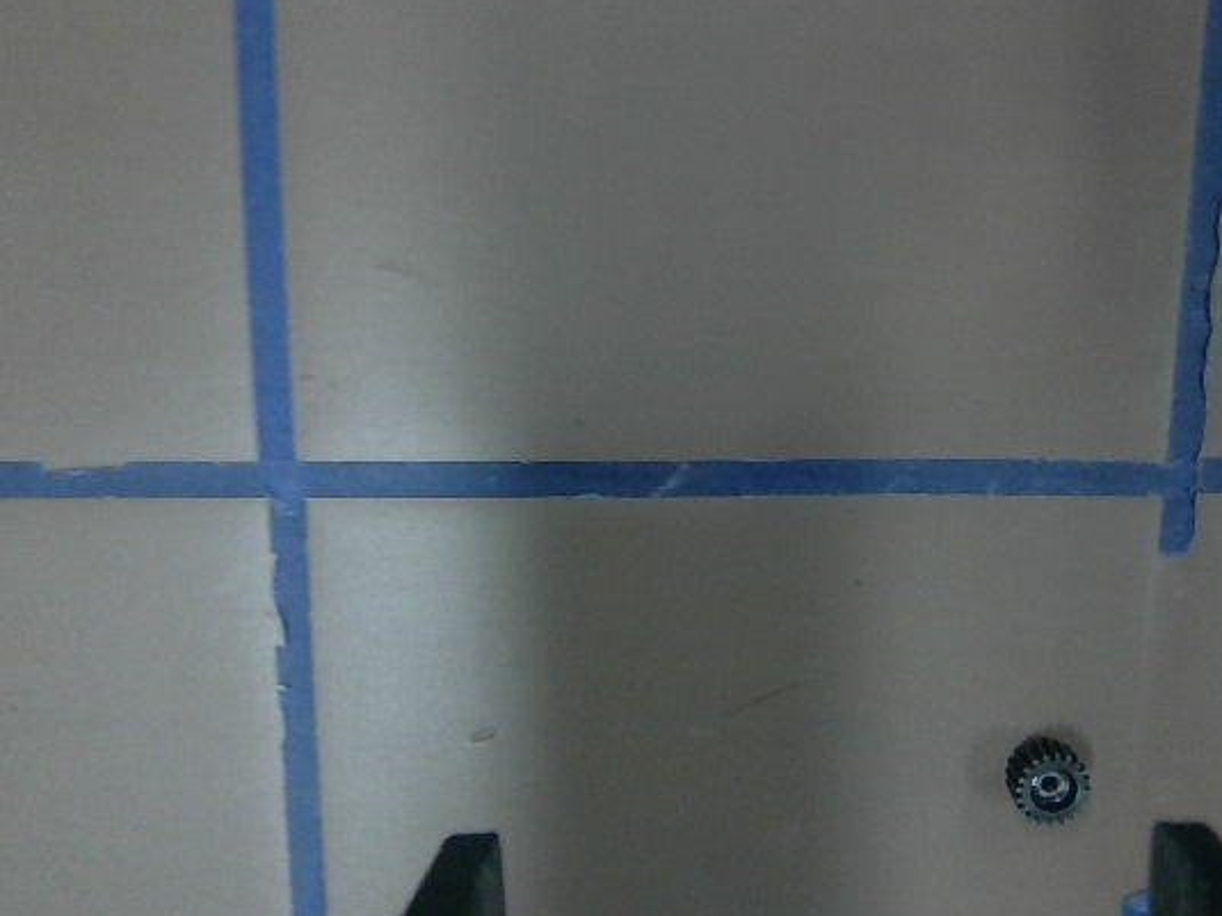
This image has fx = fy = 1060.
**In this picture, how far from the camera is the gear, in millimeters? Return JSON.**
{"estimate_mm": 302}

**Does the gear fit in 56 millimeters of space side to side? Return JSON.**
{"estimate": true}

